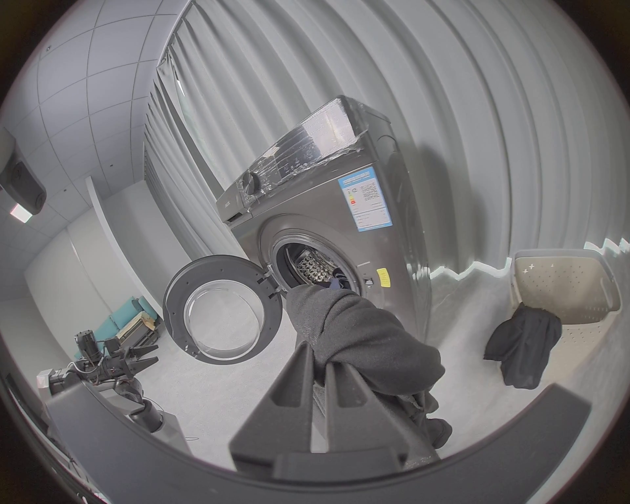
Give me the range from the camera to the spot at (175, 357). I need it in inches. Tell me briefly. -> Somewhere near 49.4 inches.
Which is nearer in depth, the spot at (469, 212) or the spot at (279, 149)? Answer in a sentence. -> The spot at (279, 149) is nearer the lens.
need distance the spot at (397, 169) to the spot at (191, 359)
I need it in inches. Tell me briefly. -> Roughly 75.5 inches in a straight line.
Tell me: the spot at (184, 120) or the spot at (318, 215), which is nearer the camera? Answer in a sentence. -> The closer one is the spot at (318, 215).
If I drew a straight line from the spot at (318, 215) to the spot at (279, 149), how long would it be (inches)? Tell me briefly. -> Close to 6.6 inches.
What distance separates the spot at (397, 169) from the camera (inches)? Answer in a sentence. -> It's 15.1 inches away.
